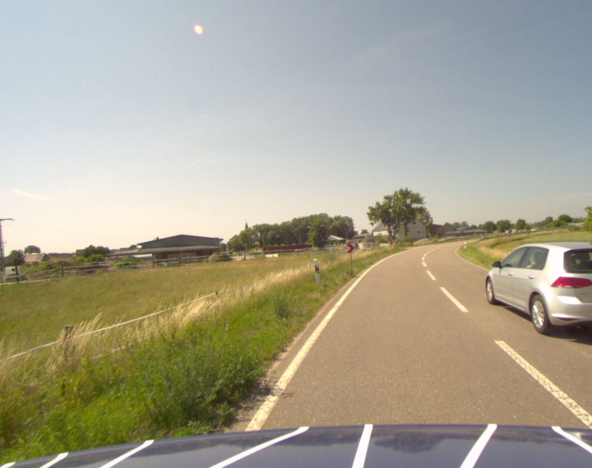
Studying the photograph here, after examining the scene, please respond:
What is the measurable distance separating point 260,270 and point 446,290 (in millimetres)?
30238

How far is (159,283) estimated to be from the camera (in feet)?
119

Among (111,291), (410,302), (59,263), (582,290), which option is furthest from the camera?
(59,263)

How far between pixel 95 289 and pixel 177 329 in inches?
1155

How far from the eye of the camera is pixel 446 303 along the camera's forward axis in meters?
8.42

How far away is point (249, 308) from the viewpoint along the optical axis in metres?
9.98

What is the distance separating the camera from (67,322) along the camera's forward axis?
17.7 m

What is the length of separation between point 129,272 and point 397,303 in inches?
2057

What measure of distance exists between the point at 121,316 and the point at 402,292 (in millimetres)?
12127

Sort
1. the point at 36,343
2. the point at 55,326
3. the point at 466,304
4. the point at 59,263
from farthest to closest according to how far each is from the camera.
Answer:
the point at 59,263, the point at 55,326, the point at 36,343, the point at 466,304

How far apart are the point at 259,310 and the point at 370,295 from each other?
3.13 meters

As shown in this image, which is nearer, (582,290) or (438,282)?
(582,290)

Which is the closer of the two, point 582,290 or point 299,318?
point 582,290

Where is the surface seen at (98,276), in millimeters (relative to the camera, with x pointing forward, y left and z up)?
(52709, 24082, -5469)

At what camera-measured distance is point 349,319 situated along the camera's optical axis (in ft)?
24.4

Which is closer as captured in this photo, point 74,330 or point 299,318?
point 299,318

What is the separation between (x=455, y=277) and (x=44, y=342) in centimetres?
1422

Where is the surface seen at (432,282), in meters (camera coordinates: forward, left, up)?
(12.51, -5.02, -1.77)

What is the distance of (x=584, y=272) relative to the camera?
399cm

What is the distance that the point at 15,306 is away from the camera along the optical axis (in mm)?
26730

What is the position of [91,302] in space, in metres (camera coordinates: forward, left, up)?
(25.70, 12.13, -4.29)

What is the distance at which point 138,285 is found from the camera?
3490 cm

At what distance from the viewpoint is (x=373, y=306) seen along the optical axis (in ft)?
28.6
